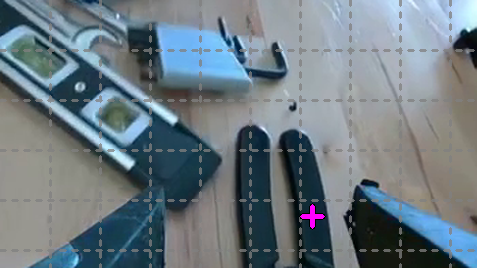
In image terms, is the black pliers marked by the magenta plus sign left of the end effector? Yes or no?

No

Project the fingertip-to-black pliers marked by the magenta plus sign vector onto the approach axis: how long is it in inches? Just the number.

4.0

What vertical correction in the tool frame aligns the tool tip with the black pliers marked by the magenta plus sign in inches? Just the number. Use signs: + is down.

2.6

